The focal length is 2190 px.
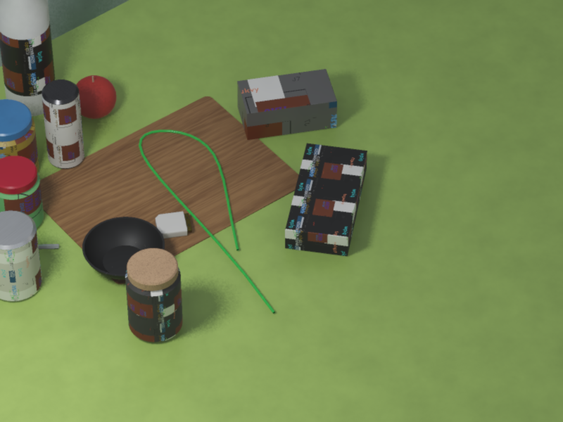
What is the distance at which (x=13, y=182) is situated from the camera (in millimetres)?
3038

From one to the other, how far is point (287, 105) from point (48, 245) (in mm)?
415

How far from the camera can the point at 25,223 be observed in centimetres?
296.3

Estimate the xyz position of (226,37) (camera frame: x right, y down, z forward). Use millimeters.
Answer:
(-85, -269, 3406)

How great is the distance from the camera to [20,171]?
3054 mm

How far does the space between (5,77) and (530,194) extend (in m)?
0.792

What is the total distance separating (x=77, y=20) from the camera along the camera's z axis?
3644 millimetres

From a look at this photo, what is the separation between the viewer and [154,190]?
10.375ft

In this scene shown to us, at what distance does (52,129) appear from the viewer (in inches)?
123.57

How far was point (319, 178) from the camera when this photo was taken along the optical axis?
10.259 feet

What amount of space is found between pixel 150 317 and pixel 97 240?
0.651ft

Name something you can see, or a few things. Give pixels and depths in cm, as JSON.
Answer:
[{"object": "can", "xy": [62, 124], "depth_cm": 312.7}, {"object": "jar", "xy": [20, 188], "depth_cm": 303.5}]

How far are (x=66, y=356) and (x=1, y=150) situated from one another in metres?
0.345

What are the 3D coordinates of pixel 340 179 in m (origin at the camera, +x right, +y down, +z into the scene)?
(0.085, -0.045, 3.126)

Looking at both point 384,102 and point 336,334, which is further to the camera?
point 384,102

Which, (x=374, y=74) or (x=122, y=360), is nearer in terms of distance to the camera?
(x=122, y=360)

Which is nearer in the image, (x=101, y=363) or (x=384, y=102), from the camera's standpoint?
(x=101, y=363)

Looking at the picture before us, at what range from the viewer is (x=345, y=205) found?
308.9cm
